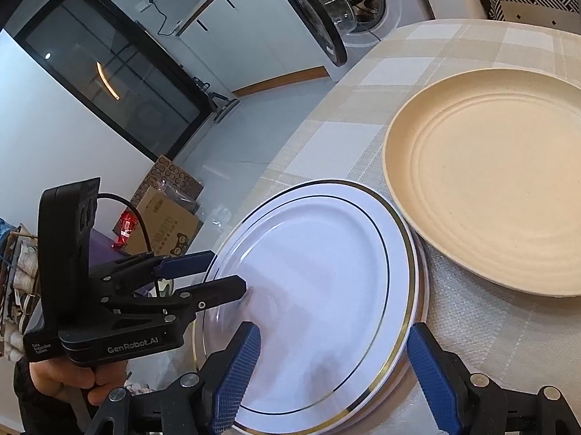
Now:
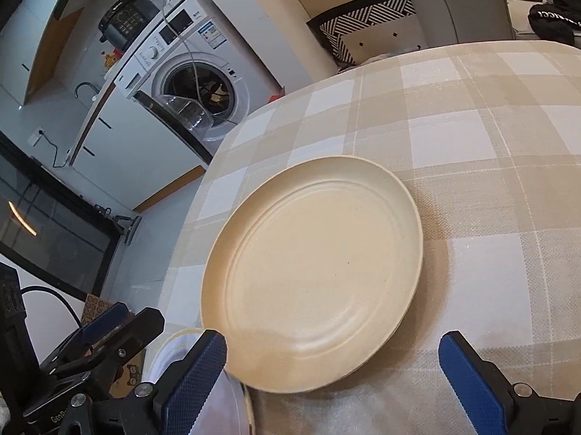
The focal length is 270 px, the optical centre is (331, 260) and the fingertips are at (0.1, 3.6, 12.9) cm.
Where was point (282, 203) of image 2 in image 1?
[494, 98]
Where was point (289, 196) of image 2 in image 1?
[503, 95]
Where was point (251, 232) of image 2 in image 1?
[452, 109]
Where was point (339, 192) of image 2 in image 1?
[562, 118]
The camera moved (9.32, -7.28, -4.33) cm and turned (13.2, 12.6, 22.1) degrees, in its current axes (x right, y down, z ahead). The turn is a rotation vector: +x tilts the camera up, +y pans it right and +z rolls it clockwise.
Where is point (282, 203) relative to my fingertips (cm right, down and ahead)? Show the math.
Match in image 1: (494, 98)
Lens distortion: too large to triangulate
Estimated depth ≈ 26.2 cm
Right of the camera ≈ -5.0 cm
Down from the camera ≈ -5.7 cm
Offset = (right, down, depth) − fingertips = (-5.0, -5.7, 26.2) − (0.1, 3.6, 12.9) = (-5.1, -9.3, 13.3) cm
Between the fingers? no
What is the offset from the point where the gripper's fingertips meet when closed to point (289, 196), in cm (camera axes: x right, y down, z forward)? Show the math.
Match in image 1: (503, 95)
Lens distortion: too large to triangulate
Estimated depth ≈ 26.1 cm
Right of the camera ≈ -4.3 cm
Down from the camera ≈ -6.4 cm
Offset = (right, down, depth) − fingertips = (-4.3, -6.4, 26.1) − (0.1, 3.6, 12.9) = (-4.4, -10.0, 13.2) cm
Between the fingers? no
